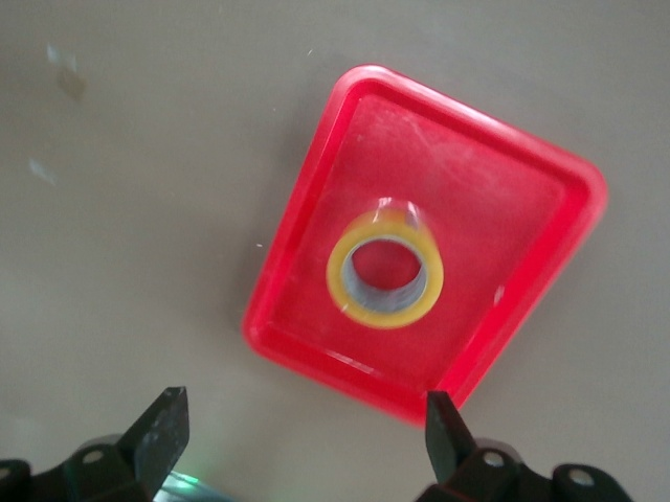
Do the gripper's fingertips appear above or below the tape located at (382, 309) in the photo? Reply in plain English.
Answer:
In the photo, the gripper's fingertips are below the tape located at (382, 309).
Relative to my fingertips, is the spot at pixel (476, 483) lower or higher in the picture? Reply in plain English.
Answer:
In the picture, the spot at pixel (476, 483) appears lower than the fingertips.
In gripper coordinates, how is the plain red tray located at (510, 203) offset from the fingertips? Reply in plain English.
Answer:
Using the gripper's own axes, the move from the fingertips to the plain red tray located at (510, 203) is 7.1 inches to the right, 3.2 inches up and 9.4 inches forward.
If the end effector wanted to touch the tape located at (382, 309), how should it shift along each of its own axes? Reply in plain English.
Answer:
The fingertips will meet the tape located at (382, 309) after a gripper-frame move of 2.3 inches to the right, 1.0 inches down and 9.7 inches forward.
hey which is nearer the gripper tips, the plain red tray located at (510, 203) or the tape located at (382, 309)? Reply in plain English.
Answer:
Weighing the plain red tray located at (510, 203) against the tape located at (382, 309), the one closer to the hand is the tape.
